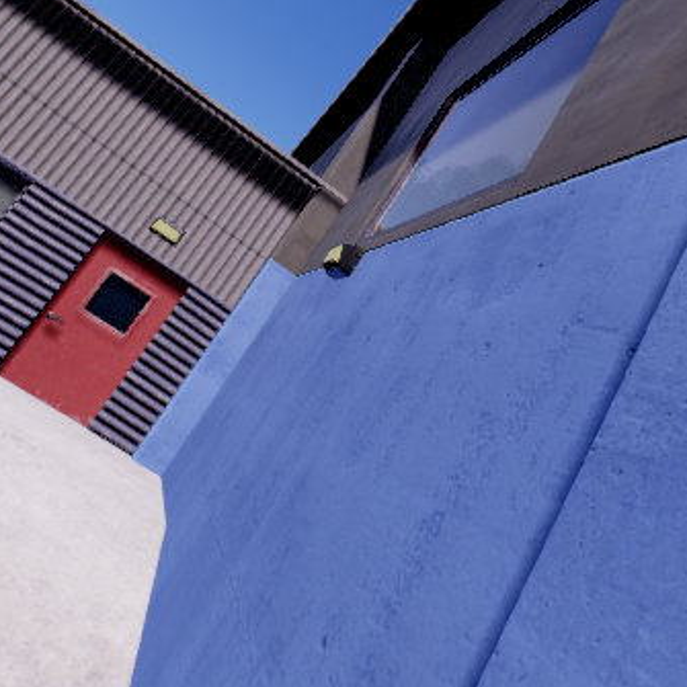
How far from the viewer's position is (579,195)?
333 cm

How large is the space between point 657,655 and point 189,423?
9.44 metres

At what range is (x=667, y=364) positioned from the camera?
1.35m

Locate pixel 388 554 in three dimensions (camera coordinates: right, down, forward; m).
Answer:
(0.21, 0.89, 3.01)

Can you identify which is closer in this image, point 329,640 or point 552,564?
point 552,564

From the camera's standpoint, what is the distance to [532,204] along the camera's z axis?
3812mm

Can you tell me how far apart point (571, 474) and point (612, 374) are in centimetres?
39

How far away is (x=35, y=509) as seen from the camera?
20.7 feet

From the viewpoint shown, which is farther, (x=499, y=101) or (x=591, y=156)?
(x=499, y=101)

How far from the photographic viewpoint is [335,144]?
657 inches

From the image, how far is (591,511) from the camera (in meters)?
1.33

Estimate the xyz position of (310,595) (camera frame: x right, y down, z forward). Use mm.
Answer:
(-149, 1204, 3465)

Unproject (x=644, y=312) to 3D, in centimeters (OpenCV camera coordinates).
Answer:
(110, -12, 234)

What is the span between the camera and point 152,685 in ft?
15.7

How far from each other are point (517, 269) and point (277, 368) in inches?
171

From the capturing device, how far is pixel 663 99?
3.10 meters

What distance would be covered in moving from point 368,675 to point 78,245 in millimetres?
8576

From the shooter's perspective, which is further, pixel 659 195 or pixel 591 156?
pixel 591 156

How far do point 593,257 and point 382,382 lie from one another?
5.85ft

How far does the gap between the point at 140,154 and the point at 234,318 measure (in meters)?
2.92

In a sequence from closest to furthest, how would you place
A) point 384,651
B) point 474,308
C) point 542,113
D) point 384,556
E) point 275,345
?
point 384,651, point 384,556, point 474,308, point 542,113, point 275,345

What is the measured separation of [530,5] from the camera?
7.30 m

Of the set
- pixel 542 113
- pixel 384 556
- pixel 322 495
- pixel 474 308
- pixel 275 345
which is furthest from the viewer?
pixel 275 345
